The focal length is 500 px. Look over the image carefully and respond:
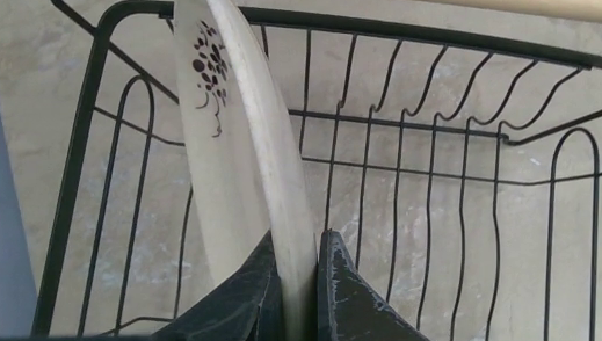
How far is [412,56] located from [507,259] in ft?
0.619

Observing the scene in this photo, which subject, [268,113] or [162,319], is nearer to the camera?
[268,113]

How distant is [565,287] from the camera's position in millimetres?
400

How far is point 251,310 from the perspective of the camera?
88 millimetres

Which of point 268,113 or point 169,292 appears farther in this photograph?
point 169,292

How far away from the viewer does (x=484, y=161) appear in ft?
1.359

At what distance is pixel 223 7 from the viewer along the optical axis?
0.418ft

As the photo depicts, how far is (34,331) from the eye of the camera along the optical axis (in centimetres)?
25.7

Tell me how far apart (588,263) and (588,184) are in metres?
0.066

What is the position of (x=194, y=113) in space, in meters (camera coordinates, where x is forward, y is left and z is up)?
(0.199, 0.042, 0.023)

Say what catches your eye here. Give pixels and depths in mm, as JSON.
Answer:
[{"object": "small cream saucer", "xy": [234, 130], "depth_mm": 179}]

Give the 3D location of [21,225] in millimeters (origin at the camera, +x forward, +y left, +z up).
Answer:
(426, 229, -45)

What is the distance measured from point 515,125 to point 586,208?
9.1 cm

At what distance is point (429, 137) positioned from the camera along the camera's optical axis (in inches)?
16.46

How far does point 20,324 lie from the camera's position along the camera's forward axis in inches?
16.44

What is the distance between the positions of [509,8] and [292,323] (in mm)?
200

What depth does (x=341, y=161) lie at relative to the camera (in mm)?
417
